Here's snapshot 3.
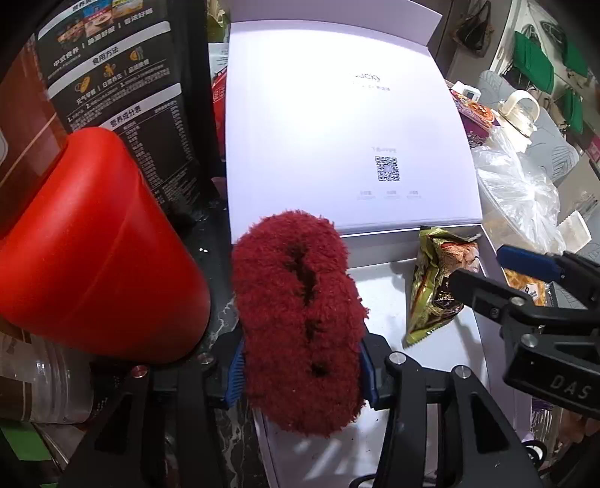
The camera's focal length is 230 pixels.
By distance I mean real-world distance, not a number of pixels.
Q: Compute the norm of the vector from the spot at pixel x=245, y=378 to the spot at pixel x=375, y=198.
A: About 13.4 centimetres
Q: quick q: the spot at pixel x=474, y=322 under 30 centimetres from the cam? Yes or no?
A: Yes
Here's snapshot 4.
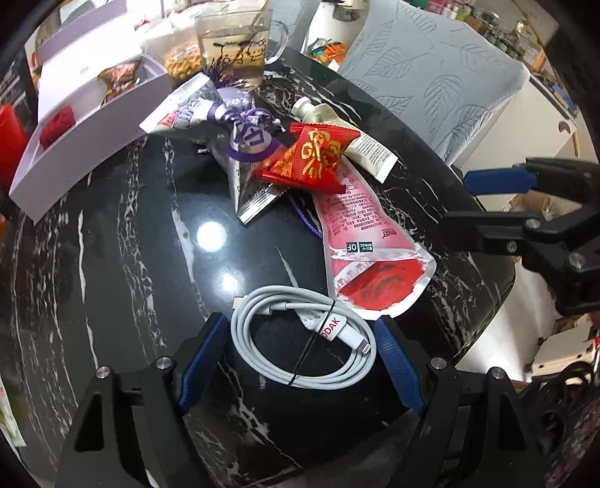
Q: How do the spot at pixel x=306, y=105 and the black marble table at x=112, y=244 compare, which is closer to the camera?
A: The black marble table at x=112, y=244
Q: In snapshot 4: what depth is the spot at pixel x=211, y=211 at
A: About 14.9 centimetres
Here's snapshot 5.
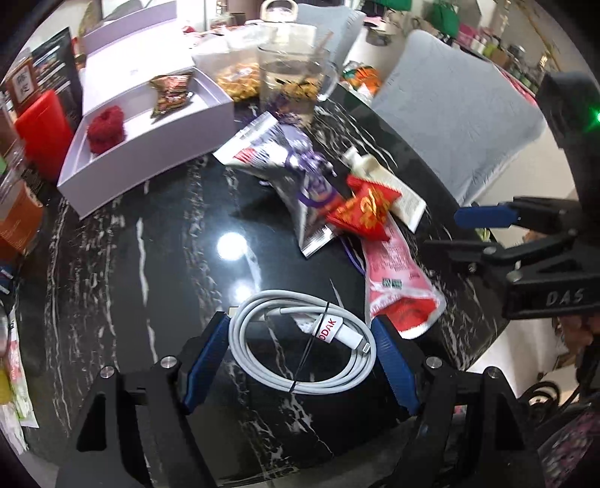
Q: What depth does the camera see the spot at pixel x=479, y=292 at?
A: About 18.8 centimetres
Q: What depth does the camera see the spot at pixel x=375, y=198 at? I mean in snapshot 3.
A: About 15.0 centimetres
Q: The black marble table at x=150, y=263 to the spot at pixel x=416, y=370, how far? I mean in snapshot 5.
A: About 20.2 centimetres
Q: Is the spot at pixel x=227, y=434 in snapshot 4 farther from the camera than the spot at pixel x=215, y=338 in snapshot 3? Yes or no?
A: No
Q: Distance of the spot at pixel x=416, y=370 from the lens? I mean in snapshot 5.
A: About 6.8 centimetres
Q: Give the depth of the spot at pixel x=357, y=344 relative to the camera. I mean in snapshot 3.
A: About 8.7 centimetres
